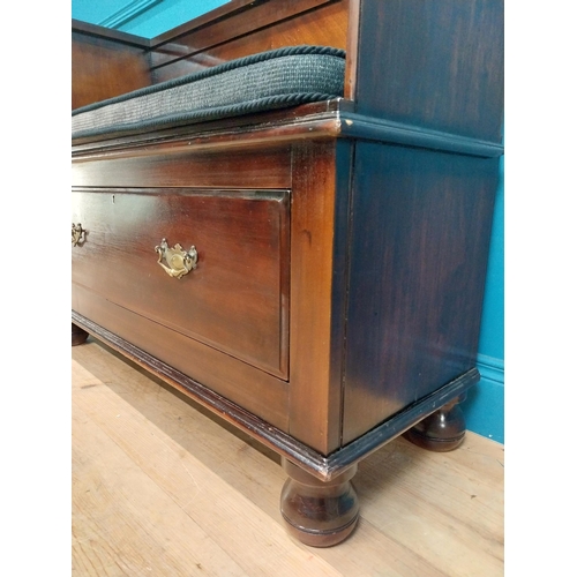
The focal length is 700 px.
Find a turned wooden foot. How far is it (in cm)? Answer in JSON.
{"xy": [319, 507], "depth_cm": 85.0}
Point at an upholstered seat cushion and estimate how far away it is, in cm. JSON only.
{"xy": [222, 92], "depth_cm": 80.4}
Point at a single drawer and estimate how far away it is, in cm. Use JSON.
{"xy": [217, 276], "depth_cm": 88.8}
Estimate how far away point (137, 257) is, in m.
1.04
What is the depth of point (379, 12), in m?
0.75
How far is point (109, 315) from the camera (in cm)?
118.0
